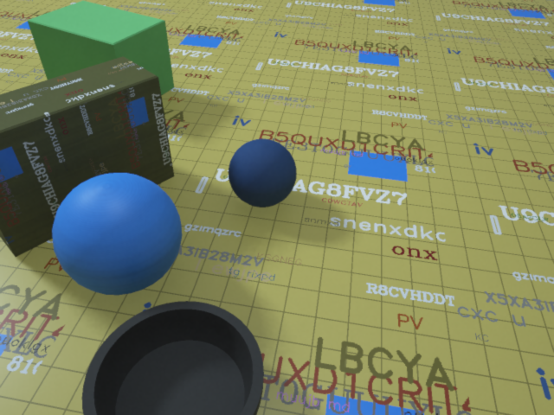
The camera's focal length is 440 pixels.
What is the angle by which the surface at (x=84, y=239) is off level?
50°

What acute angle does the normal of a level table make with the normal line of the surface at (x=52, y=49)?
90°

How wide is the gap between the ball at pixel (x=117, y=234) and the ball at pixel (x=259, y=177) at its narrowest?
4.0cm

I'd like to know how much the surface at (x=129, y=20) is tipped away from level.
0°

